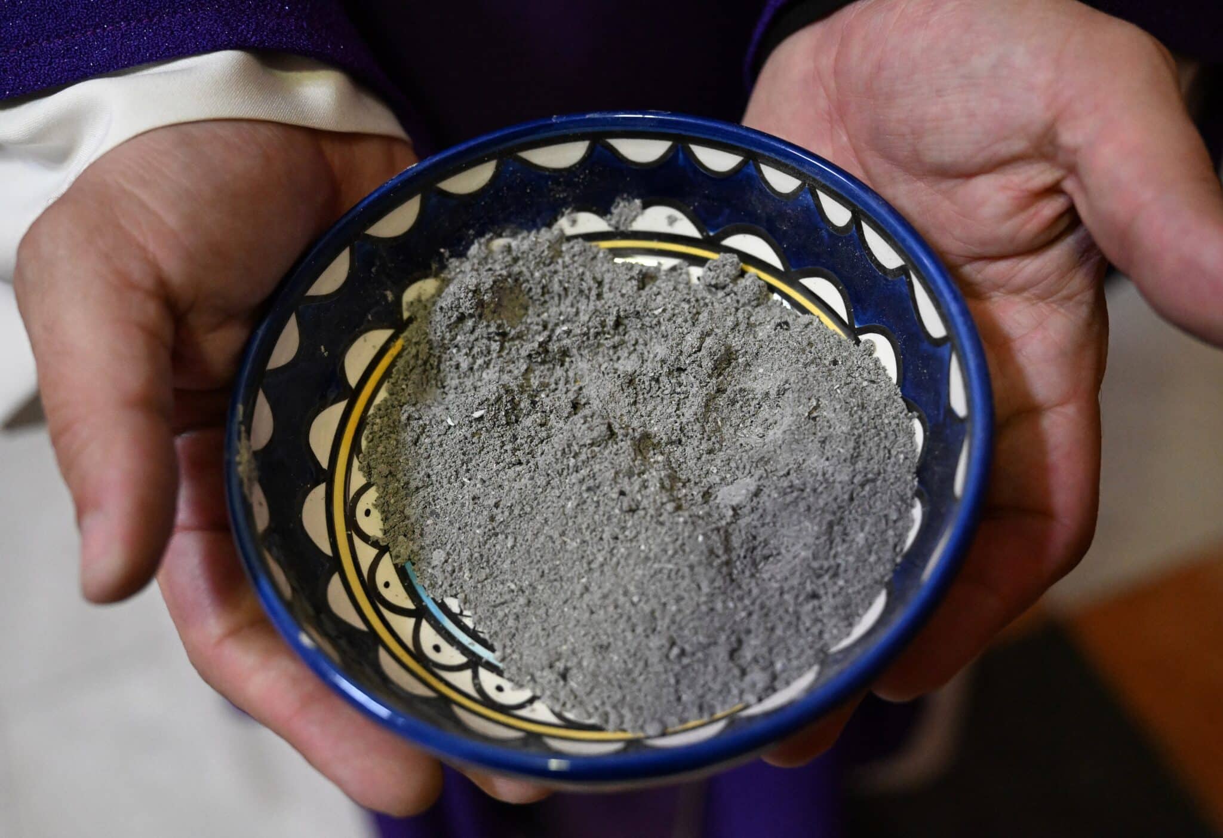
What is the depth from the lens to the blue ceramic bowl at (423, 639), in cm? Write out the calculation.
Edge pixels: (225, 448), (989, 448)
True span across the line of sight: about 16.5 cm
Span in pixels = 989 - 225 = 764 px
Focal length: about 1620 px
Depth = focal length * true span / span in pixels = 1620 * 16.5 / 764 = 35.0 cm
